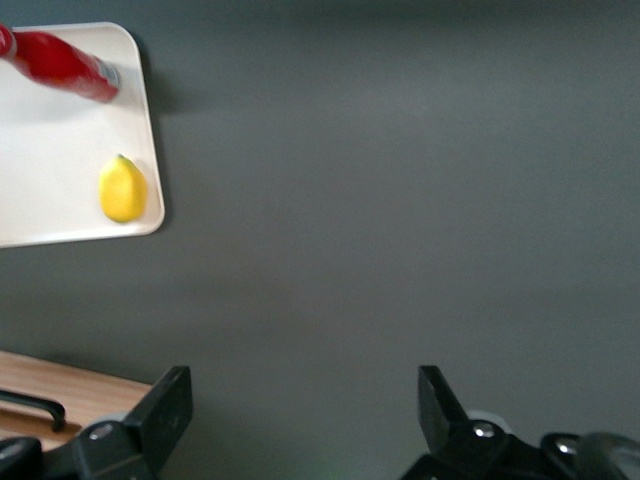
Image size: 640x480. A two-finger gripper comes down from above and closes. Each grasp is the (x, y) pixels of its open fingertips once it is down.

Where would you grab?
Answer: [[91, 188], [160, 185]]

